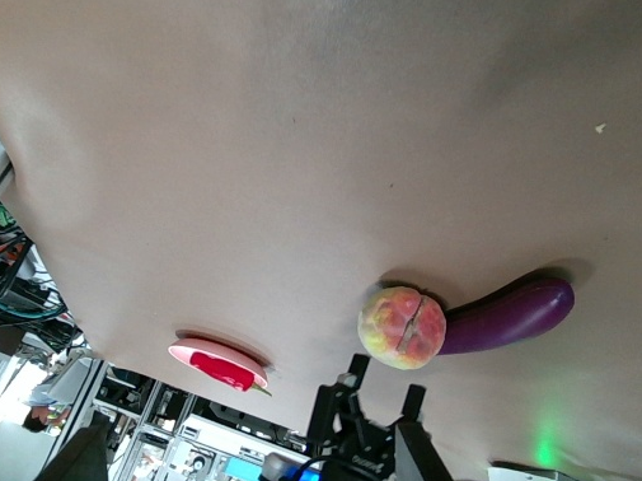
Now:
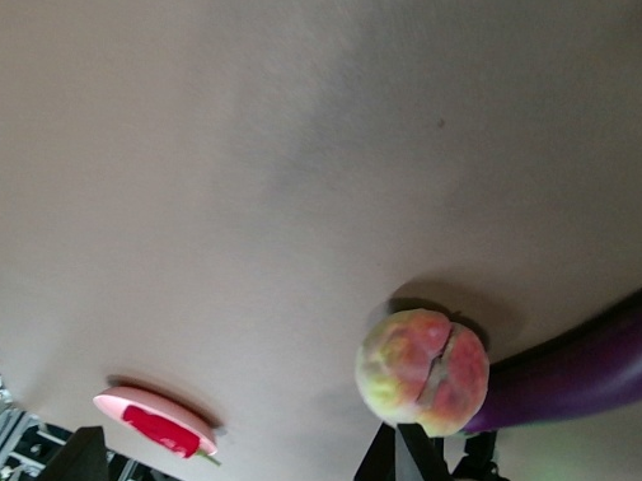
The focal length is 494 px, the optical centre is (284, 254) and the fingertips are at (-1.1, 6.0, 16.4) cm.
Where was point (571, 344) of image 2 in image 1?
[493, 306]
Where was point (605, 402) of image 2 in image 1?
[508, 342]
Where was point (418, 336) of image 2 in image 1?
[398, 307]
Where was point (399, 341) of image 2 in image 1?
[386, 311]
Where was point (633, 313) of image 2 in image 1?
[525, 289]
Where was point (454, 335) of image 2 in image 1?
[422, 305]
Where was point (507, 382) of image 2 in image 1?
[451, 327]
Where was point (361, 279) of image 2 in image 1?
[360, 266]
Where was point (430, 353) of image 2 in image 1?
[406, 317]
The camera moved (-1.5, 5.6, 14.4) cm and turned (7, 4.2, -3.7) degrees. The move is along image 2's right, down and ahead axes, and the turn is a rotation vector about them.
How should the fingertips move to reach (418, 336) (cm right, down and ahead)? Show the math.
Same point in image 1: (398, 307)
Lens distortion: small
With the camera's turn undone = (398, 307) rotated by (-7, -4.2, 3.7) degrees = (357, 374)
Shift in x = 357 - 418 = -61 px
Pixels from centre = 357 - 284 = 73 px
Depth = (focal length × move right - pixels from centre × move ahead) / shift = (494 × (-1.5) - 73 × 14.4) / (-61) = (-741 - 1051.2) / (-61) = -1792.2 / (-61) = 29.4 cm
Right of the camera = (x - centre x) × depth / focal length = (418 - 284) × 29.4 / 494 = 8.0 cm
Down from the camera = (y - centre y) × depth / focal length = (336 - 254) × 29.4 / 494 = 4.9 cm
Offset = (right, down, depth) - fingertips = (8.0, 4.9, 29.4) - (-1.1, 6.0, 16.4) = (9.1, -1.1, 13.0) cm
Between the fingers? no
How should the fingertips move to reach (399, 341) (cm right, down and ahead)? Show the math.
Same point in image 1: (386, 311)
Lens distortion: small
With the camera's turn undone = (386, 311) rotated by (-7, -4.2, 3.7) degrees = (345, 378)
Shift in x = 345 - 399 = -54 px
Pixels from centre = 345 - 284 = 61 px
Depth = (focal length × move right - pixels from centre × move ahead) / shift = (494 × (-1.5) - 61 × 14.4) / (-54) = (-741 - 878.4) / (-54) = -1619.4 / (-54) = 30.0 cm
Right of the camera = (x - centre x) × depth / focal length = (399 - 284) × 30.0 / 494 = 7.0 cm
Down from the camera = (y - centre y) × depth / focal length = (341 - 254) × 30.0 / 494 = 5.3 cm
Offset = (right, down, depth) - fingertips = (7.0, 5.3, 30.0) - (-1.1, 6.0, 16.4) = (8.1, -0.7, 13.6) cm
Between the fingers? no
